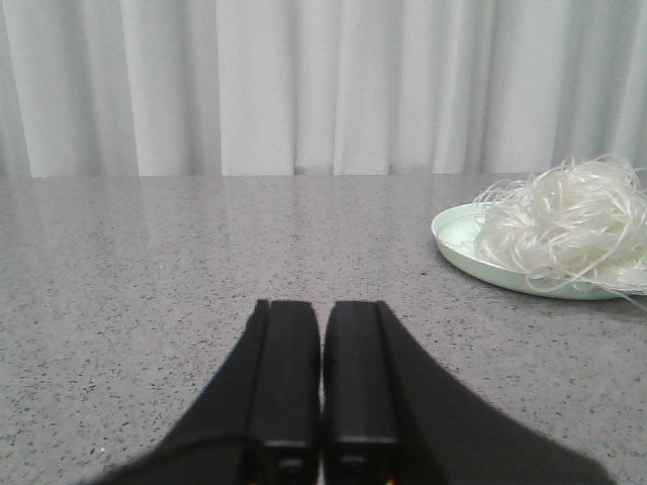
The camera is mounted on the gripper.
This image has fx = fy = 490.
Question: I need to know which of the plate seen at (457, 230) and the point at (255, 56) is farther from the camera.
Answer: the point at (255, 56)

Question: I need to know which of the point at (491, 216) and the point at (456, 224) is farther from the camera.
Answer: the point at (456, 224)

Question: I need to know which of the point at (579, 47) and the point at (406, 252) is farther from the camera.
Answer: the point at (579, 47)

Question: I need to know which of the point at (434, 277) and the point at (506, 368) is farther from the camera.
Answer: the point at (434, 277)

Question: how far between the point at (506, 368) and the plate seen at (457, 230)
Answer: approx. 20.2 cm

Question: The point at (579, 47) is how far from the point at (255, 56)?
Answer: approx. 45.2 cm

